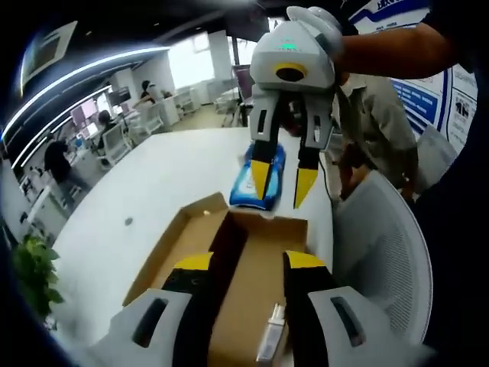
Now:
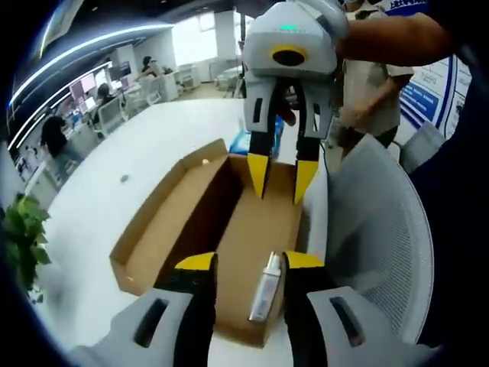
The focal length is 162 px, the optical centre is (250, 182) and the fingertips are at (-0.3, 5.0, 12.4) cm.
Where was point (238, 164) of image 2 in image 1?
[240, 217]
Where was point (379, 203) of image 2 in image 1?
[381, 232]
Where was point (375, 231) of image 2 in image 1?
[378, 259]
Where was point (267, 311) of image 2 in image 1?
[273, 353]
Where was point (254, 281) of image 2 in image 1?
[260, 327]
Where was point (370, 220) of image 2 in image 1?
[373, 249]
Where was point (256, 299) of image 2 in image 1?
[262, 344]
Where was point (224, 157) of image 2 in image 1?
[225, 211]
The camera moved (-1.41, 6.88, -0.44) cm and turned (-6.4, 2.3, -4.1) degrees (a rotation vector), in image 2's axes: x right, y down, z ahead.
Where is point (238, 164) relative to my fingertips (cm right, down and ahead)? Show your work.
Match in image 1: (240, 217)
Lens distortion: small
Corrected for the turn = (240, 217) rotated by (6.4, -2.3, 4.1) degrees = (232, 198)
Disparity in y = 198 - 164 = 34 px
Pixels from centre = 198 - 182 = 16 px
Depth = (focal length × move down - pixels from centre × move ahead) / disparity = (162 × 6.88 - 16 × (-0.44)) / 34 = (1114.56 - (-7.04)) / 34 = 1121.6 / 34 = 33.0 cm
Right of the camera ≈ -2.6 cm
Down from the camera ≈ -3.6 cm
From the fingertips = (right, down, depth) - fingertips = (-2.6, -3.6, 33.0) - (-0.3, 5.0, 12.4) = (-2.3, -8.6, 20.6) cm
Between the fingers? no
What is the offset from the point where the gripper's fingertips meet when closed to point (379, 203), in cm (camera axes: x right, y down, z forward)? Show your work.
Match in image 1: (381, 232)
Lens distortion: too large to triangulate
Estimated depth ≈ 21.5 cm
Right of the camera ≈ 22.6 cm
Down from the camera ≈ 3.8 cm
From the fingertips = (right, down, depth) - fingertips = (22.6, 3.8, 21.5) - (-0.3, 5.0, 12.4) = (22.9, -1.2, 9.1) cm
Between the fingers? no
